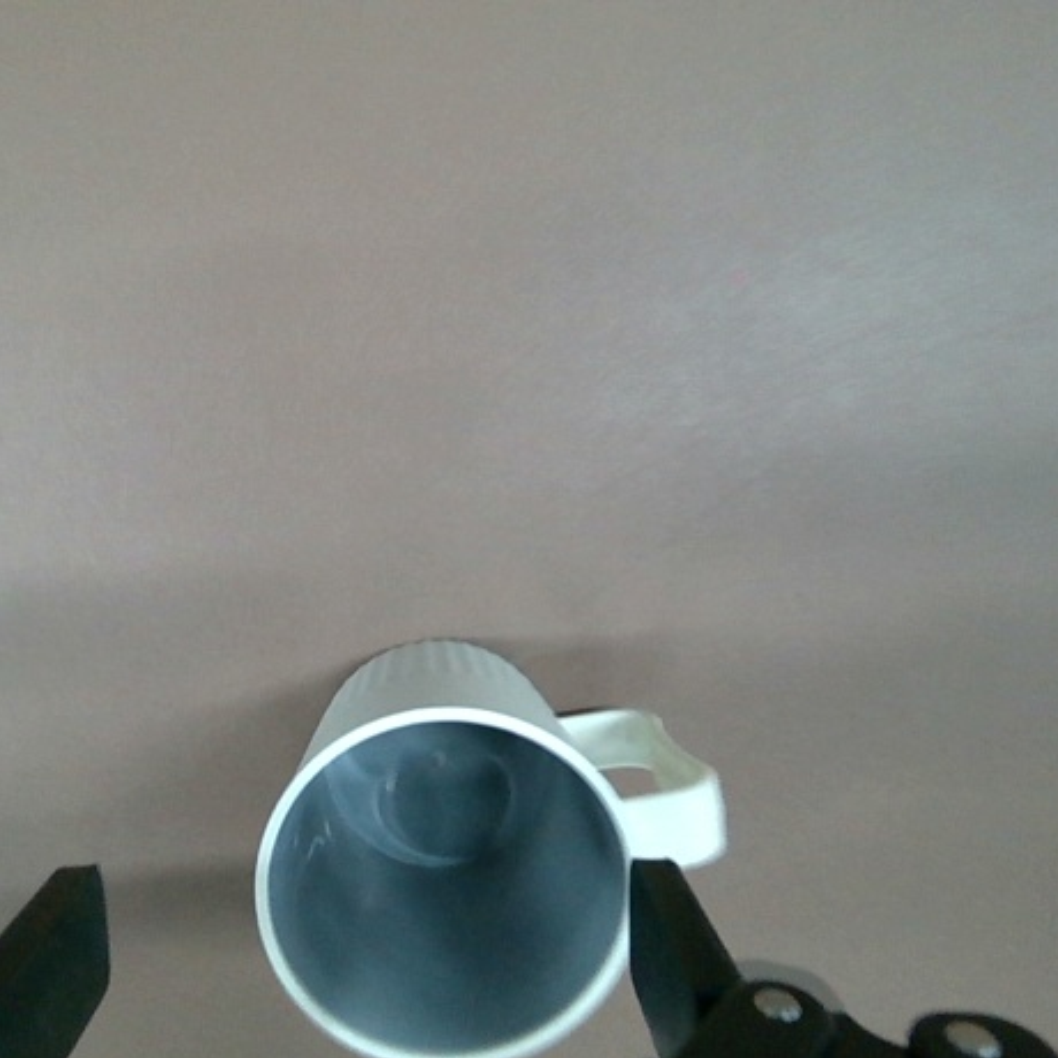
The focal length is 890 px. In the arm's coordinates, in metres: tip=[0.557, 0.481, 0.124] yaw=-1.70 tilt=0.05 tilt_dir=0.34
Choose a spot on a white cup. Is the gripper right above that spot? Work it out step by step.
White cup: at (451, 840)
Going straight down, the gripper lands at: (398, 726)
Offset right in the image: about 0.016 m
Offset up in the image: about -0.036 m
Image right, in the arm's axes = (cos(yaw), sin(yaw)) = (cos(-1.70), sin(-1.70)) = (-0.129, -0.992)
Image up, in the arm's axes = (-sin(yaw), cos(yaw)) = (0.992, -0.129)
Move = offset right * image right + offset up * image up = 0.016 * (-0.129, -0.992) + (-0.036) * (0.992, -0.129) = (-0.038, -0.011) m
Goal = tip + move = (0.557, 0.481) + (-0.038, -0.011) = (0.519, 0.470) m
Distance to move = sqrt((-0.038)^2 + (-0.011)^2) = 0.040 m
Lined up (within 0.02 m)? 0.040 >= 0.02, so no
